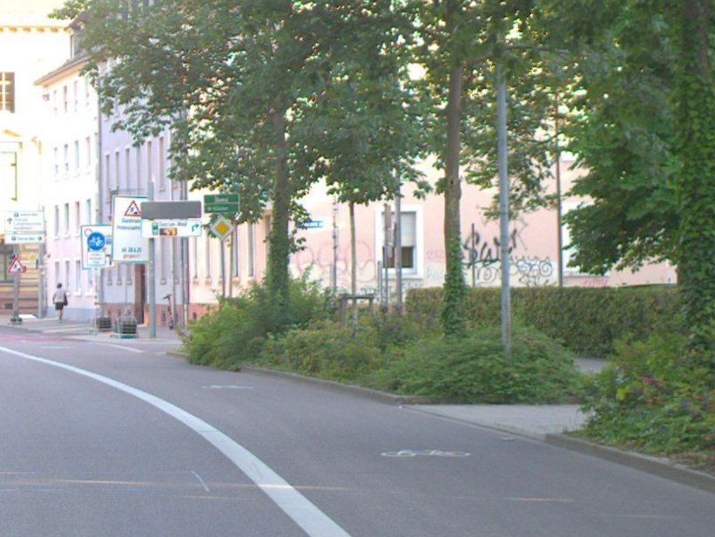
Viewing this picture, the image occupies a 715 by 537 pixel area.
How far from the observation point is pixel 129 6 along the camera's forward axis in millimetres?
56603

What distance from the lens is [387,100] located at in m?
49.7

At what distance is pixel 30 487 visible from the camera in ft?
72.8

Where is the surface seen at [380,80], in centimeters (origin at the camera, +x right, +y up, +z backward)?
(32, 267, -4295)

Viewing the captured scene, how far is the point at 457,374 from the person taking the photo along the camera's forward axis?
129ft

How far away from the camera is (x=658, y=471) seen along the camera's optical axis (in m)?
24.8

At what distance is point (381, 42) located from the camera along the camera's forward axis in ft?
134

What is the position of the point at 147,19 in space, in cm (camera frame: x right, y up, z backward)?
(-400, 473, -5705)

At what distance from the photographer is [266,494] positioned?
843 inches

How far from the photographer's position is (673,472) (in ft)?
80.8

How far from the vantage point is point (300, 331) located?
54483 millimetres
